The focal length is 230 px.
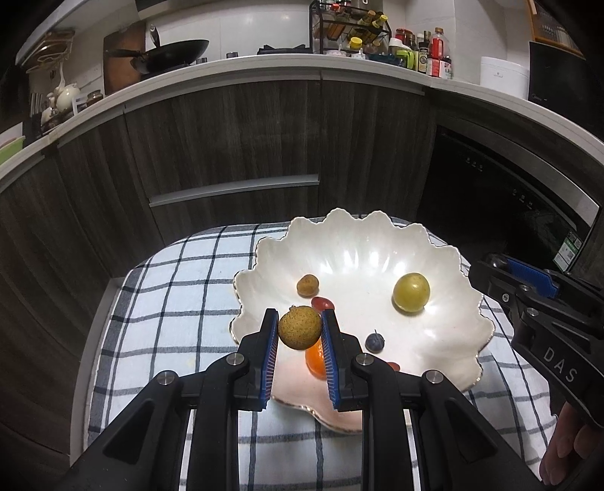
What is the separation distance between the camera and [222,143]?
0.60 m

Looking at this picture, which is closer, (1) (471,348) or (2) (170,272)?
(1) (471,348)

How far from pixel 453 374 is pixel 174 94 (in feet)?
2.64

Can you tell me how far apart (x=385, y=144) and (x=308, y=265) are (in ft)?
1.94

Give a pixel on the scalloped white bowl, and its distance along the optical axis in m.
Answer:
[446,264], 0.263 m

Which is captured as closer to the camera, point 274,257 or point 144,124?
point 274,257

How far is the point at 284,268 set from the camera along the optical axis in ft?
0.97

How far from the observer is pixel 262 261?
0.27m

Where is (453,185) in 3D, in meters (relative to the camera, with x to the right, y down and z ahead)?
(0.493, -0.228, 0.595)

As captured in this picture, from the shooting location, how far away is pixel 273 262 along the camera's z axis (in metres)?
0.29

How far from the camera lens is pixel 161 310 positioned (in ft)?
0.90

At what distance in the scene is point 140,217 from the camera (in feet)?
2.26

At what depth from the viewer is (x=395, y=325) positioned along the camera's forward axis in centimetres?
25.4

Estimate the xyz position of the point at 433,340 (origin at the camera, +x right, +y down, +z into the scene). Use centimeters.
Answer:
(15.9, 9.9, 22.9)

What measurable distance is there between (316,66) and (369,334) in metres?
0.64

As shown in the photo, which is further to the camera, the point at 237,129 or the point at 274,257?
the point at 237,129

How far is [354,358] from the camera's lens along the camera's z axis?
7.5 centimetres

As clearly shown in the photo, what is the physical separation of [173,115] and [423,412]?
74.8 cm
